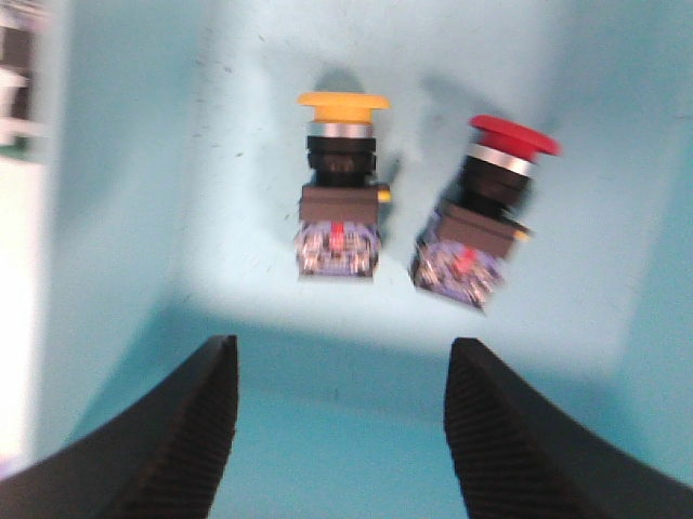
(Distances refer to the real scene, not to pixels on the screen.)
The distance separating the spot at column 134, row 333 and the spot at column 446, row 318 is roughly 0.144 metres.
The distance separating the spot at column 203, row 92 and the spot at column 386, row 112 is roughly 0.084 metres.
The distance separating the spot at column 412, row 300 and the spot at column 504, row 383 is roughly 0.169 metres.
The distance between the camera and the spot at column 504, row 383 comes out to 0.093 metres.
